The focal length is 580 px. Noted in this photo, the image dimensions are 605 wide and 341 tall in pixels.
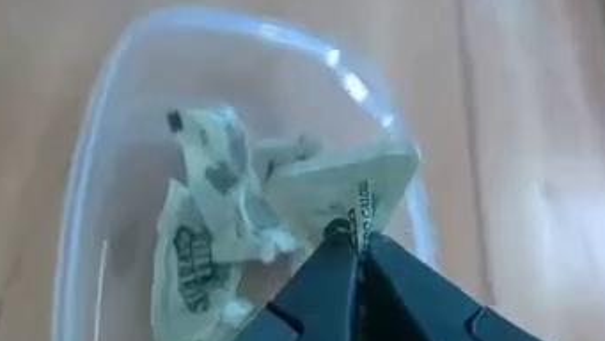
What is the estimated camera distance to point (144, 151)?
7.69 inches

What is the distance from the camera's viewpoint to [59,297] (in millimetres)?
163

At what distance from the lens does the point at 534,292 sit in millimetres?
241

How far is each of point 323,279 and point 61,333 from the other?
106mm

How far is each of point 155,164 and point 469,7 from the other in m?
0.20

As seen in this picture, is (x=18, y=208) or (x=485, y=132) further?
(x=485, y=132)

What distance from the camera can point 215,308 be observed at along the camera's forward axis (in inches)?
6.63

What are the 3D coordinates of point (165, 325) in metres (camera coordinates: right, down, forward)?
(-0.038, 0.044, 0.163)

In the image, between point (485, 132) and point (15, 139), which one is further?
point (485, 132)

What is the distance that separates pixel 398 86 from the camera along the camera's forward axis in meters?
0.26

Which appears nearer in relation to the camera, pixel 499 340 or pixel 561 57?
pixel 499 340

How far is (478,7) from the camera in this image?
0.32 meters

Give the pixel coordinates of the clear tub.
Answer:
[107, 155]

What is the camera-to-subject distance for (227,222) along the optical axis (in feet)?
0.58

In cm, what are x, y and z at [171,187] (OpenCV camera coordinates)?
(-4.0, 0.5, 17.8)

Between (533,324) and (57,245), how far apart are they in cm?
18.1

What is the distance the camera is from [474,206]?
9.79 inches

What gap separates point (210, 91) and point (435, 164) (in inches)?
4.18
